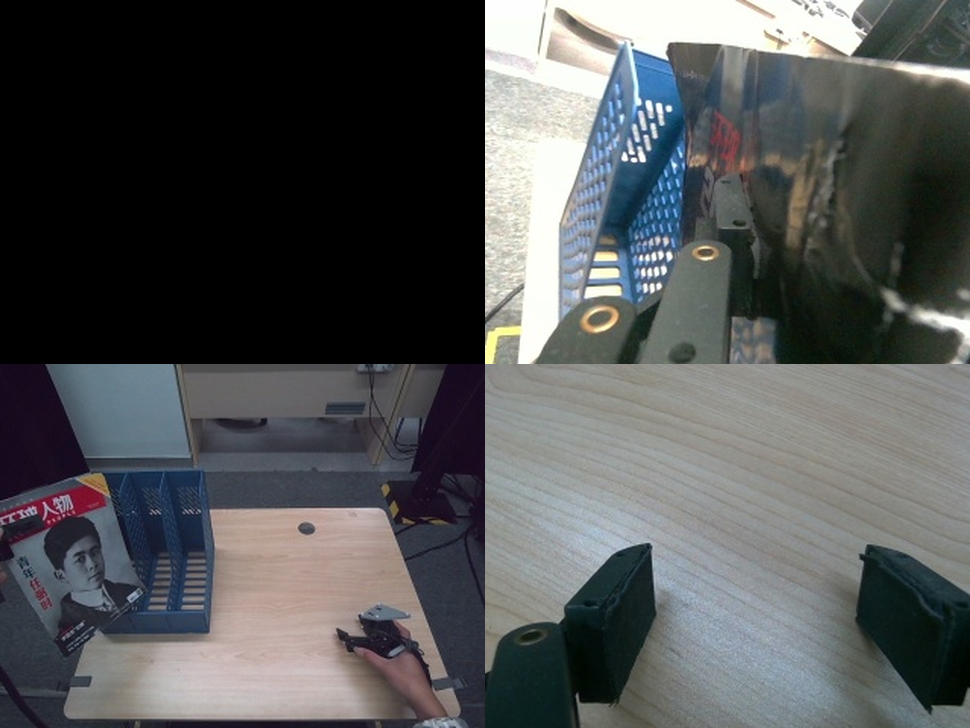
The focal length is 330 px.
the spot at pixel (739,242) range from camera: 0.08 m
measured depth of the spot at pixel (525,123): 1.29 m
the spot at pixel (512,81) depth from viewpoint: 1.40 m
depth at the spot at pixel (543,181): 0.45 m
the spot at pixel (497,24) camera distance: 1.32 m
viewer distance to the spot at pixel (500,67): 1.41 m
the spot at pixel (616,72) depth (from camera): 0.27 m
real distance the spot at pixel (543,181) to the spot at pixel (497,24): 1.28 m
